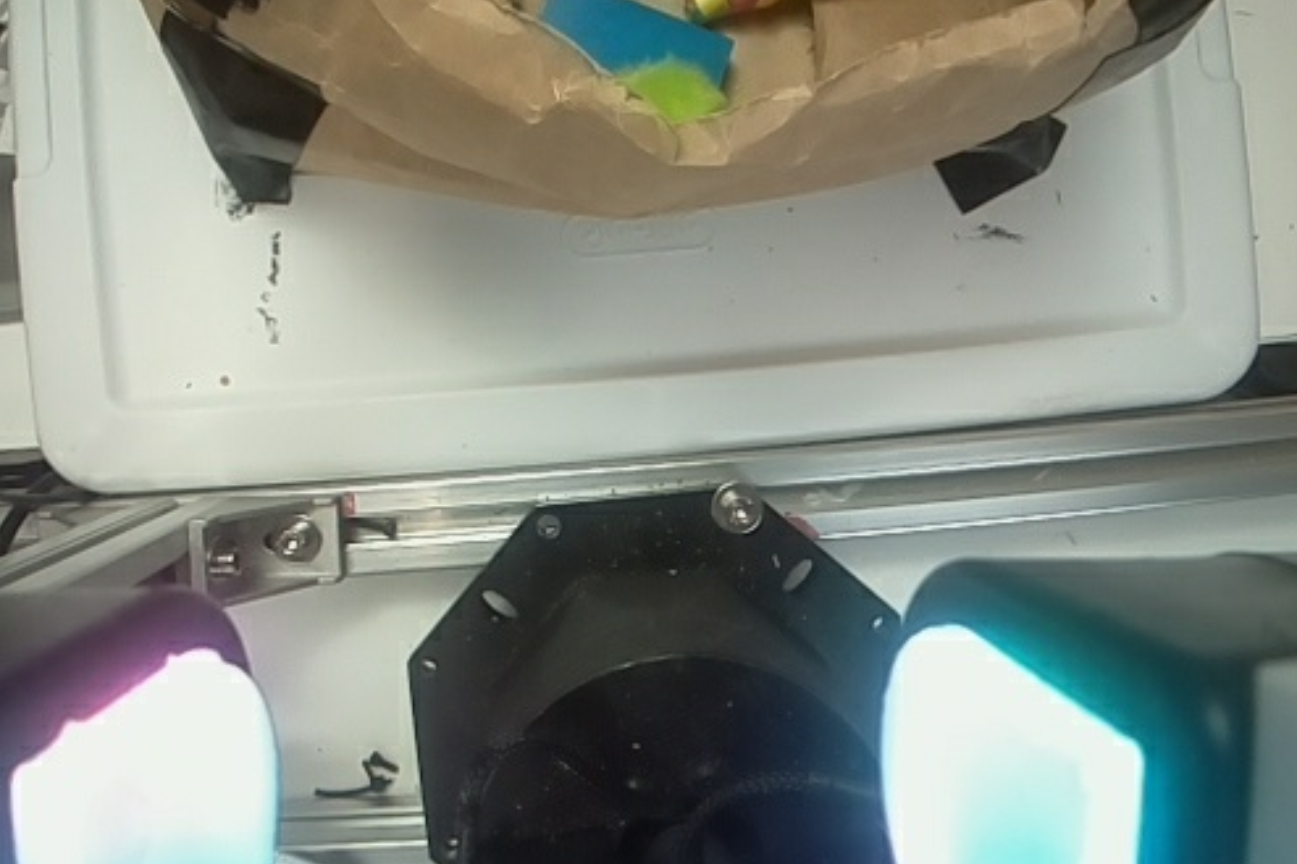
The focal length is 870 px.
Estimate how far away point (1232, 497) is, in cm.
27.9
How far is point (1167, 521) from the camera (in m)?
0.280
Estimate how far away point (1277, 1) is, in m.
0.279
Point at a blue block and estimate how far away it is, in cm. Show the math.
Location: (620, 35)
Edge pixels: (544, 6), (723, 75)
Apparent size = √((723 − 544)² + (75 − 6)²) = 192 px
Actual size ≈ 6.1 cm
Distance = focal length × actual size ÷ apparent size = 870 × 6.1 ÷ 192 = 27.6 cm
